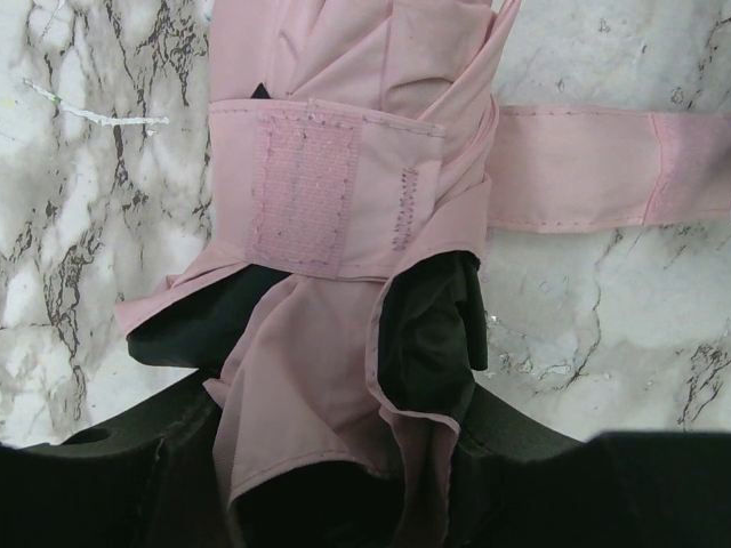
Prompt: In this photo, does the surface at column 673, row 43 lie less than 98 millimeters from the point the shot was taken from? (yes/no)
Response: no

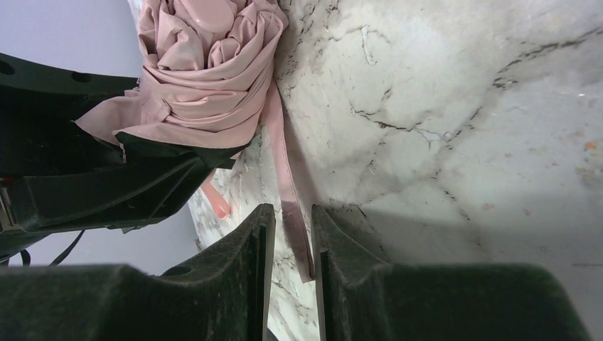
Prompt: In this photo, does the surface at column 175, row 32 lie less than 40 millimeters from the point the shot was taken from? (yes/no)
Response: no

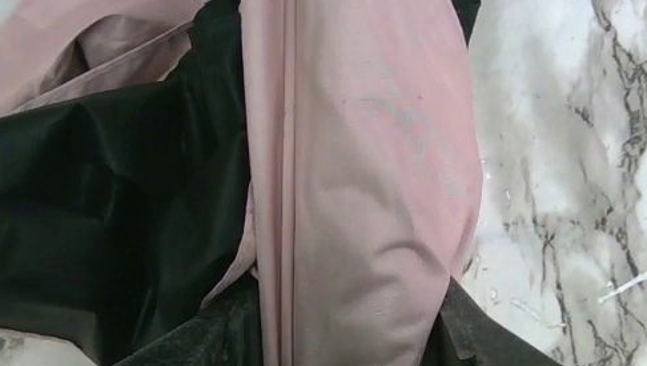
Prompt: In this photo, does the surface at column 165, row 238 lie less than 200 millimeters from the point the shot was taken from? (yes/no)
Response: yes

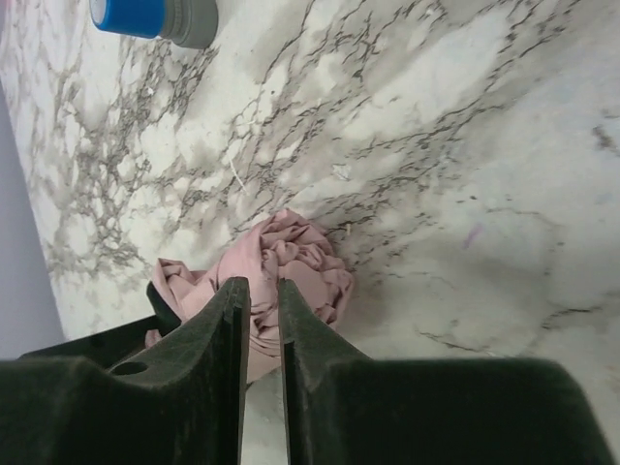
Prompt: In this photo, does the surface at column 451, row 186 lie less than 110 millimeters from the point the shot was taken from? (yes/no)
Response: no

